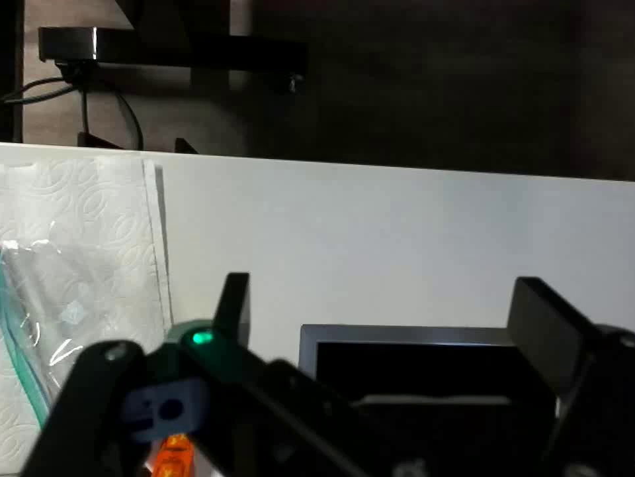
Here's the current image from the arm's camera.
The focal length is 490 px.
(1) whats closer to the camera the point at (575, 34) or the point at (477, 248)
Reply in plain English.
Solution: That would be the point at (477, 248).
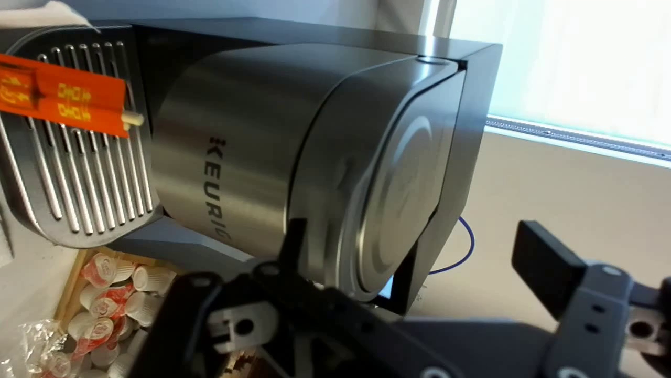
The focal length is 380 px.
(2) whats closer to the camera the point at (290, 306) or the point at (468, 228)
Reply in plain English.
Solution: That would be the point at (290, 306).
